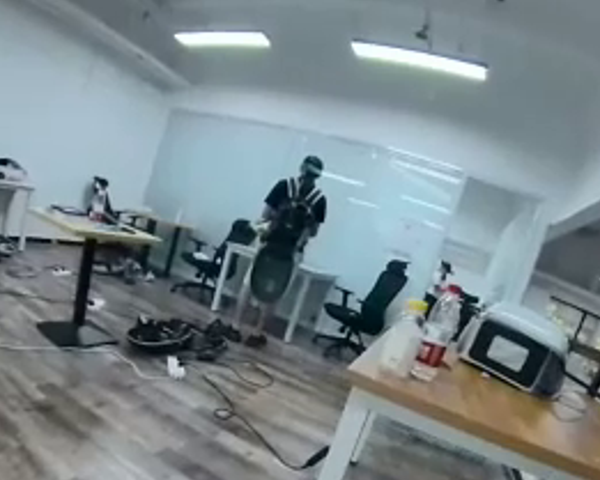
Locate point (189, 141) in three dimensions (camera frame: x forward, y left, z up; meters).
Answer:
(5.298, 1.639, 1.513)

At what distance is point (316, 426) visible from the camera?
5.837 ft

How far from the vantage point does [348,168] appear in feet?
14.317

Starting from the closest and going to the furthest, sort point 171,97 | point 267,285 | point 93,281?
point 267,285 < point 93,281 < point 171,97

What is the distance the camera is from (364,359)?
74.9cm

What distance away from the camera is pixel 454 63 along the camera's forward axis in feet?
9.290

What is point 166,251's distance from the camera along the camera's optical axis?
4804 millimetres

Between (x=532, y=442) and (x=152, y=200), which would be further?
(x=152, y=200)

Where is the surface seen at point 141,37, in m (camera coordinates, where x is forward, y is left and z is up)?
(4.486, 2.114, 2.796)

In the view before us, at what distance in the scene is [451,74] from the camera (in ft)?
13.138

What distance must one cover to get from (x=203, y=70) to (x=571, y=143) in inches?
202.51

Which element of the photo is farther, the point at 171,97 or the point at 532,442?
the point at 171,97

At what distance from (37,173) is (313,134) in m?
3.452

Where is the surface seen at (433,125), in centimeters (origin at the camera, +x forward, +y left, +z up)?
(404.9, -153.9, 141.8)

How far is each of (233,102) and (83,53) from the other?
2096mm

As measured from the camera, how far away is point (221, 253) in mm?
4060

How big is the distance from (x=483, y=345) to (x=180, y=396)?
1519 mm

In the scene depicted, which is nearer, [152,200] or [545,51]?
[545,51]

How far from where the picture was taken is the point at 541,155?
3.530 meters

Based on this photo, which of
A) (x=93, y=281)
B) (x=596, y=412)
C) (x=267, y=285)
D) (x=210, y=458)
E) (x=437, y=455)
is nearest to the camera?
(x=596, y=412)

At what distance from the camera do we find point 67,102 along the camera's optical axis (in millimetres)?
4124

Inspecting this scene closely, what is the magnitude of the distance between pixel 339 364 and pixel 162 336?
1650 millimetres

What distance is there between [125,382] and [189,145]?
4.261 m
